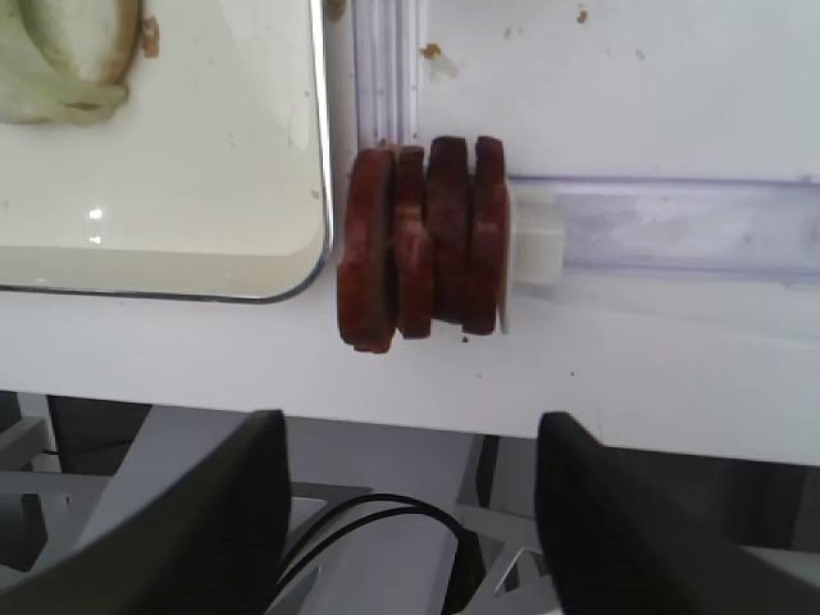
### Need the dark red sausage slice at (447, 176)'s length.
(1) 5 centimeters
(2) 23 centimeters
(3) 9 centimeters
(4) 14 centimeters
1

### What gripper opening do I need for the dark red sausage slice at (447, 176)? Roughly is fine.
1 centimeter

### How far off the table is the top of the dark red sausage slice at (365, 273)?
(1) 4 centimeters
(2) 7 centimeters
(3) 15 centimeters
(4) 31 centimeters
2

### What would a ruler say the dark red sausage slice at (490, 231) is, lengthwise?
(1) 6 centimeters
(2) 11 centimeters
1

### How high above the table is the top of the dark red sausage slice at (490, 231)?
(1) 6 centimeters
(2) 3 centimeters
1

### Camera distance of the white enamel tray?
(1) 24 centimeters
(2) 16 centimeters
1

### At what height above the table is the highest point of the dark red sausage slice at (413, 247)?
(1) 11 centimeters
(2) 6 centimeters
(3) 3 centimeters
2

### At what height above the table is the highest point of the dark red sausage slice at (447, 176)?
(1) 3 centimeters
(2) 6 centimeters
2

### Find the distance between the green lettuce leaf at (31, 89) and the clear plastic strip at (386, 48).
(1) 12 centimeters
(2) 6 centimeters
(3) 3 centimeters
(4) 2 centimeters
1

